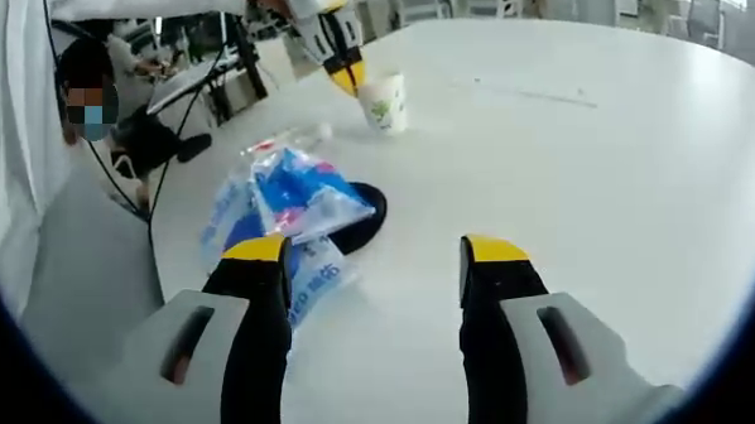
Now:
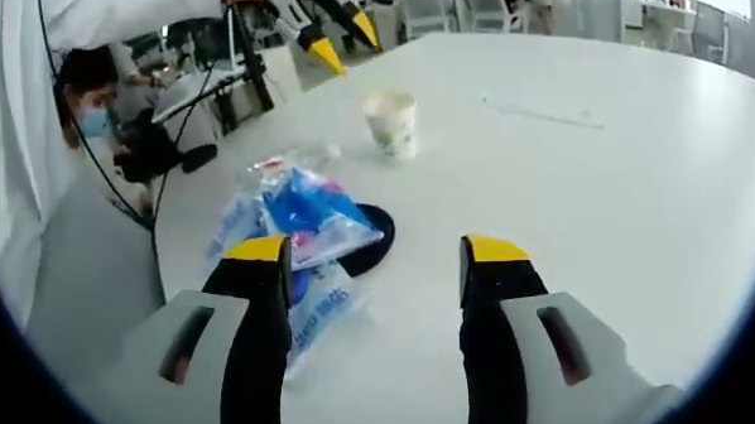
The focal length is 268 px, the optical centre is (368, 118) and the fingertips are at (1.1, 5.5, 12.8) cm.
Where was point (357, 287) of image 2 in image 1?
[349, 264]
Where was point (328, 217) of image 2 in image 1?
[318, 191]
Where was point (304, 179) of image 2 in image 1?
[296, 160]
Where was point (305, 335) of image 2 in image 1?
[296, 313]
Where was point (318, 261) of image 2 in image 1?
[309, 237]
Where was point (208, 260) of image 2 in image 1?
[202, 245]
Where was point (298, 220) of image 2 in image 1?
[290, 197]
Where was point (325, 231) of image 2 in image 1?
[314, 205]
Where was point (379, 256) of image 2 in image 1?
[371, 233]
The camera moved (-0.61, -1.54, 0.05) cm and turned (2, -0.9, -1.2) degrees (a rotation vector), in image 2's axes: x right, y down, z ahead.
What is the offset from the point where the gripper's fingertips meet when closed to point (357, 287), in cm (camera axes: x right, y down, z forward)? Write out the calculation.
Same point in image 1: (349, 264)
Lens distortion: too large to triangulate
Depth ≈ 17.6 cm
Right of the camera ≈ -0.8 cm
Down from the camera ≈ 13.0 cm
From the fingertips = (right, down, depth) - fingertips = (-0.8, 13.0, 17.6) - (1.1, 5.5, 12.8) = (-1.9, 7.5, 4.8) cm
Between the fingers? no
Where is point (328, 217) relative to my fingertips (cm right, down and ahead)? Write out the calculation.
Same point in image 1: (318, 191)
Lens distortion: too large to triangulate
Depth ≈ 20.9 cm
Right of the camera ≈ -3.3 cm
Down from the camera ≈ 8.2 cm
From the fingertips = (right, down, depth) - fingertips = (-3.3, 8.2, 20.9) - (1.1, 5.5, 12.8) = (-4.4, 2.7, 8.1) cm
Between the fingers? no
